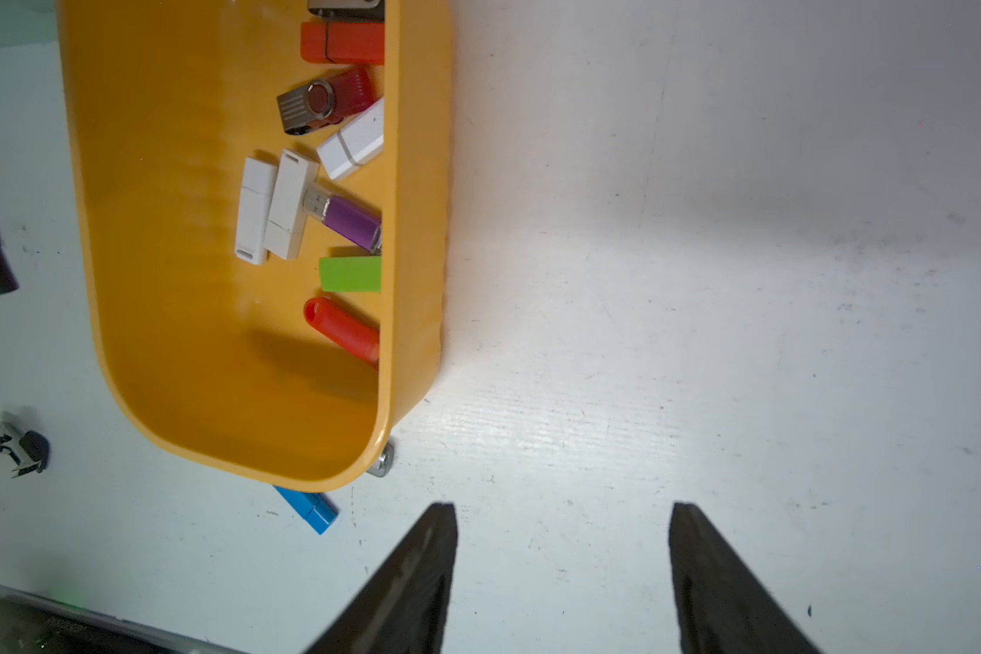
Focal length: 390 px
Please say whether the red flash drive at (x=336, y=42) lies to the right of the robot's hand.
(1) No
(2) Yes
(1)
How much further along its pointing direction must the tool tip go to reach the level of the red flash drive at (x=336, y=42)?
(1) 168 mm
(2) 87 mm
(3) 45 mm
(1)
